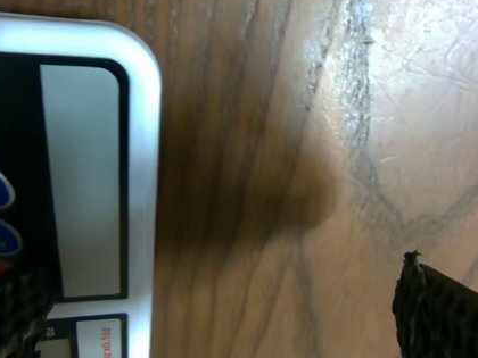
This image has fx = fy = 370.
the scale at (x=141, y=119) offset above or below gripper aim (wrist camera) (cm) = up by 4.3
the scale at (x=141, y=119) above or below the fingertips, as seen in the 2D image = above
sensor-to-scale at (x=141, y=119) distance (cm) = 8.2
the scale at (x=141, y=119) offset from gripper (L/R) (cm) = left by 1.8
